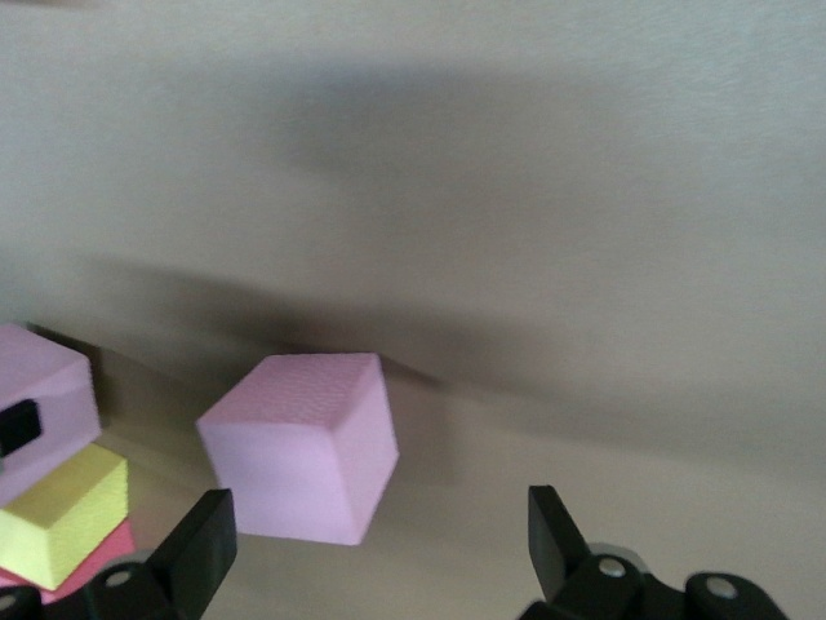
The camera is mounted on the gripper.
Counting sideways only, which of the yellow block @ column 56, row 523 or the pink block @ column 300, row 439 sits farther from the left side of the frame?
Answer: the pink block
If this shot were printed on clear film and looked at from the back, would the pink block @ column 300, row 439 appear on the right or left of the purple block @ column 41, row 371?
Answer: left
